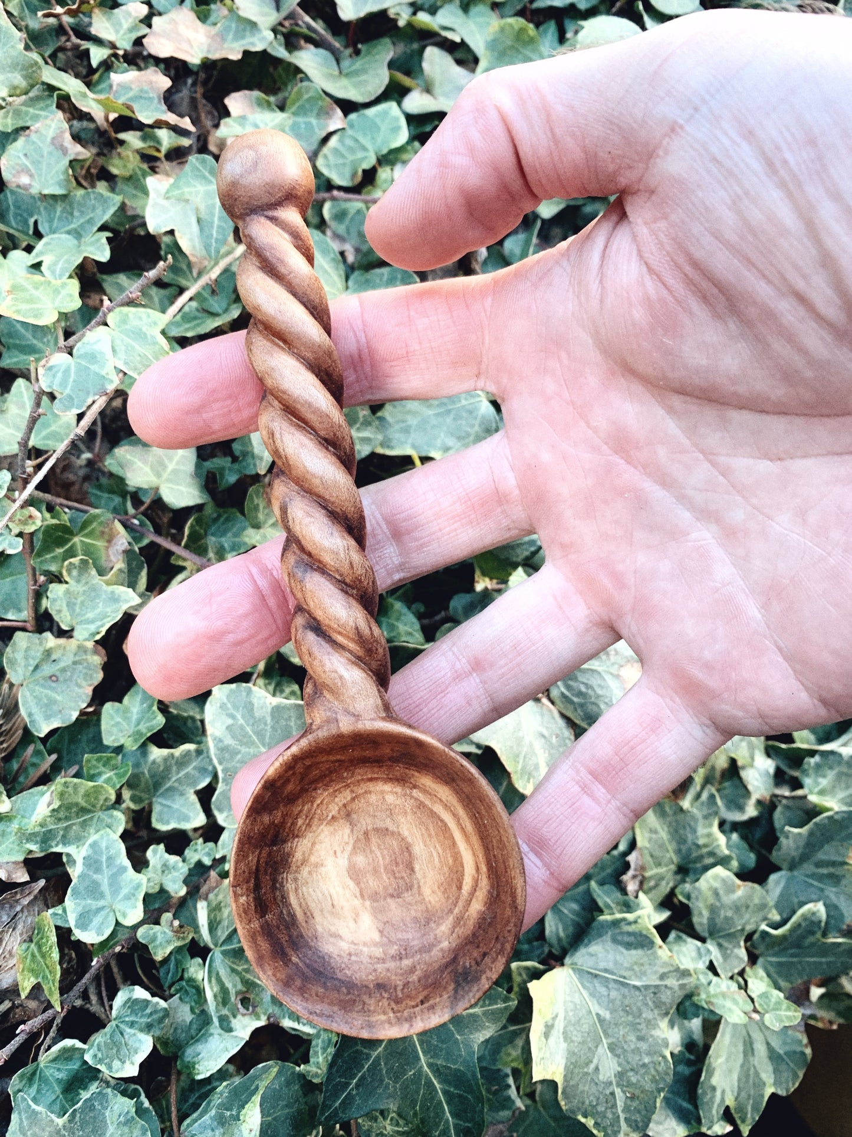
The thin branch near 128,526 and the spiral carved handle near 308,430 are 2.2 inches apart.
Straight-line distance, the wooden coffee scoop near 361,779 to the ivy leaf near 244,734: 1.1 inches.
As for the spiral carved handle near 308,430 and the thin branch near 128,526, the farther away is the thin branch.
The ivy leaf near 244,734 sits 8.4 inches from the camera.
